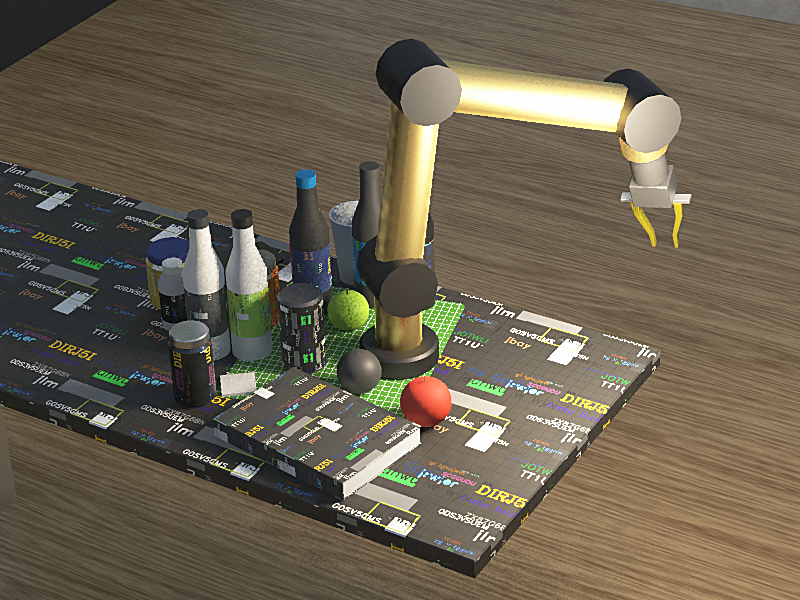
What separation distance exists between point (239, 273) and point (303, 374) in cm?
17.3

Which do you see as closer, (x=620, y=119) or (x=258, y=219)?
(x=620, y=119)

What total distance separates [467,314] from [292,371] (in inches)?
12.67

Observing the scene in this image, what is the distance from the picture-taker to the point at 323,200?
16.001 feet

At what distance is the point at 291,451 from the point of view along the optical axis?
2.502m

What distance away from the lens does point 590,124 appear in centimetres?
258.5

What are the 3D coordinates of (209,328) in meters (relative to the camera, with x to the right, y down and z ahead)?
(-0.279, 0.042, 2.723)

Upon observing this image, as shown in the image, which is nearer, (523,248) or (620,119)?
(620,119)

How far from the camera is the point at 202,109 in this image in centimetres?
536.8

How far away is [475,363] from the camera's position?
8.948 feet

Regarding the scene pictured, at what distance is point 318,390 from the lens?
262.5 centimetres

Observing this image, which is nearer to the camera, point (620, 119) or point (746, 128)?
point (620, 119)

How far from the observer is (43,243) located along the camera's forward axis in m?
3.068

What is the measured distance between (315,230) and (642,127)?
520 mm

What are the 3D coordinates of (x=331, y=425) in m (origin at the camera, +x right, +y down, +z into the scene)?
(-0.094, 0.172, 2.551)

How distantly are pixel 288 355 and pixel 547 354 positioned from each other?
382 millimetres

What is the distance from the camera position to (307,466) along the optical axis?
2474mm
